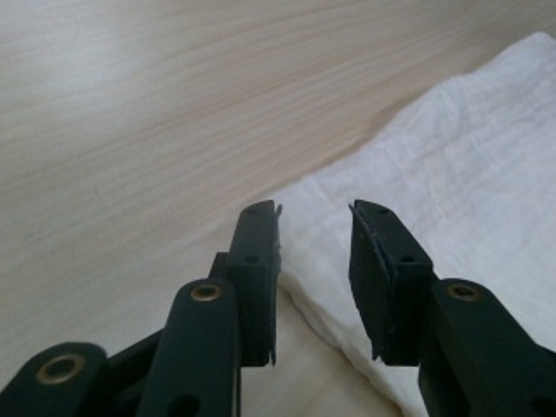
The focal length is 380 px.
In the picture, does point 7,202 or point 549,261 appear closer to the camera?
point 7,202

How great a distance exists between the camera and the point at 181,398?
0.049m

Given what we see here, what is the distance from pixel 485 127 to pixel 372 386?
0.180 metres

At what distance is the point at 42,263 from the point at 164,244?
43mm

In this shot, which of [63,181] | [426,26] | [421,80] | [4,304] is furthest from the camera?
[426,26]

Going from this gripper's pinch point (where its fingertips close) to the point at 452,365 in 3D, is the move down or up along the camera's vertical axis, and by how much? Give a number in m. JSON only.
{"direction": "down", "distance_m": 0.017}

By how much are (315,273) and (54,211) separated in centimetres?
10.4

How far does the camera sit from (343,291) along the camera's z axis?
0.131m

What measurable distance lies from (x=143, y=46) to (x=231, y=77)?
53 millimetres

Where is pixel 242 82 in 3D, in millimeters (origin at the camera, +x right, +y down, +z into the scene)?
(-20, -72, 216)

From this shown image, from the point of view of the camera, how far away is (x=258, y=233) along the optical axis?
8.8 centimetres

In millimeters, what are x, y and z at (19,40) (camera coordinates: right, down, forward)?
(-134, -87, 194)

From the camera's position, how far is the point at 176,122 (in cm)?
18.8

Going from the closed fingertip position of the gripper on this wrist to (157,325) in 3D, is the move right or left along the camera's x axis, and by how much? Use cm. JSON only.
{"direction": "left", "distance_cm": 5.3}

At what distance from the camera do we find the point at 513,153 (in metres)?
0.233

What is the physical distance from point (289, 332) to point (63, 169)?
4.55 inches

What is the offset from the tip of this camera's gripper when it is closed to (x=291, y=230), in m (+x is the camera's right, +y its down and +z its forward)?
(-0.005, 0.001, 0.028)

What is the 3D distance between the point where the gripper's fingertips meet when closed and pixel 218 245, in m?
0.055

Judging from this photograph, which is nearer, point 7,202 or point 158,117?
point 7,202

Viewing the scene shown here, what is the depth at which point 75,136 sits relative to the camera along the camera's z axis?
0.556 feet

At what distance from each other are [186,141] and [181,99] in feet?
0.096

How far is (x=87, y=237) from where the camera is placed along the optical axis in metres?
0.145

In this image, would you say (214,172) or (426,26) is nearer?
(214,172)

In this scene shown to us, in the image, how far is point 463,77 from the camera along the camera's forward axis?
245 millimetres

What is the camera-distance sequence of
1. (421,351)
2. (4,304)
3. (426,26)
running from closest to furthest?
1. (421,351)
2. (4,304)
3. (426,26)

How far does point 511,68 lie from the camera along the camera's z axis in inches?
10.44

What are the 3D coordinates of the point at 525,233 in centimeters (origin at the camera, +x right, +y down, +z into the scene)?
(13.0, 1.3, 19.6)
